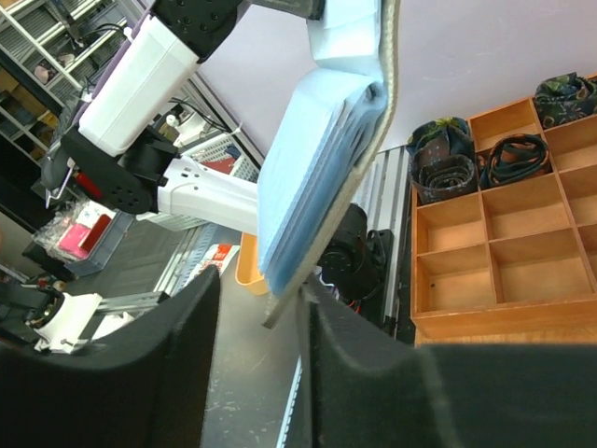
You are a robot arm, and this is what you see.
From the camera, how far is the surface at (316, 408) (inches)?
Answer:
4 inches
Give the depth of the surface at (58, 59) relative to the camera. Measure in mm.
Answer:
3776 millimetres
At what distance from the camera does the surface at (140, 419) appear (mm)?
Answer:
63 millimetres
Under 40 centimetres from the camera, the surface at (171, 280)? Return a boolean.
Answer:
false
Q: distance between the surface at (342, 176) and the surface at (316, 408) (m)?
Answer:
0.06 metres
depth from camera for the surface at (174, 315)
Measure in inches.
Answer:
4 inches
